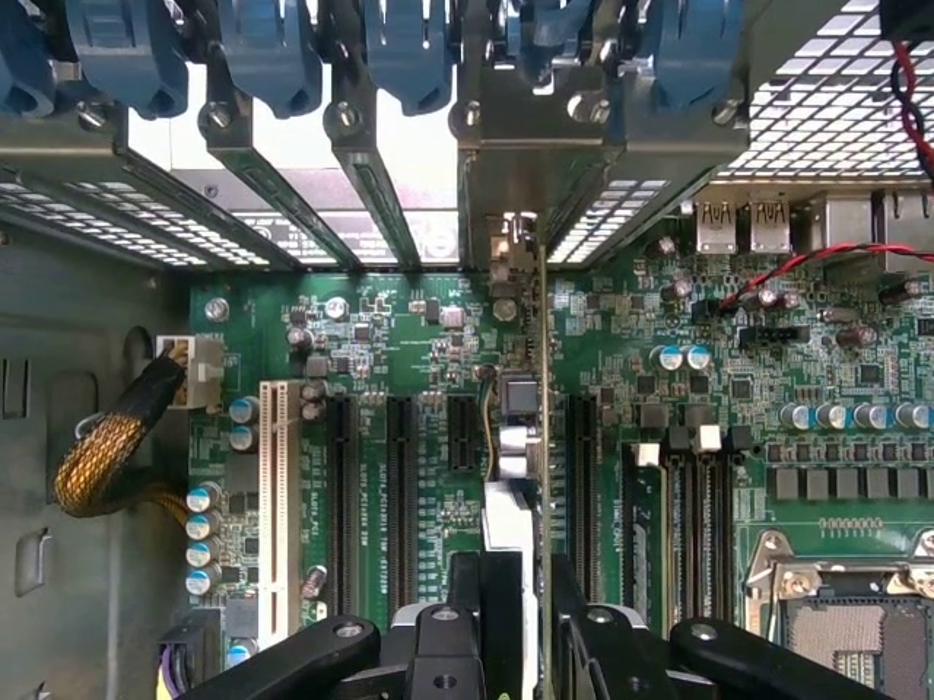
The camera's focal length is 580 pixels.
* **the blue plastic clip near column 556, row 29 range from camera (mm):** 86
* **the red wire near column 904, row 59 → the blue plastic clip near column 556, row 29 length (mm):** 51
